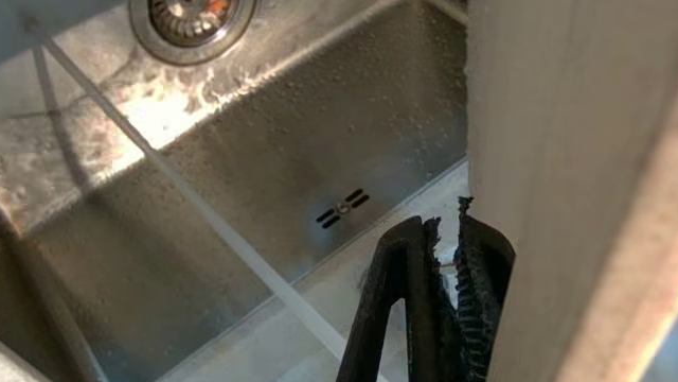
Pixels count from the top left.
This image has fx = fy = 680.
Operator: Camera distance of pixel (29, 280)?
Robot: around 57.4 cm
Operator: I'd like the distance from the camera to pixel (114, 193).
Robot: around 62.3 cm
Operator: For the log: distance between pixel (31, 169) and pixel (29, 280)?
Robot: around 9.1 cm
